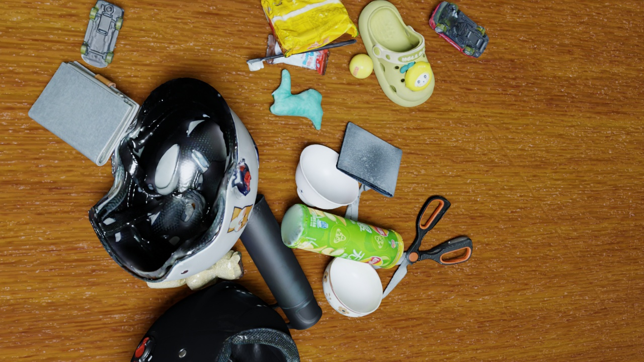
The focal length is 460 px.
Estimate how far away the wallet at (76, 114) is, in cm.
64.7
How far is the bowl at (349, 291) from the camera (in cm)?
82.1
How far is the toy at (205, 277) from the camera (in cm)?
74.9
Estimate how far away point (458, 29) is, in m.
0.78
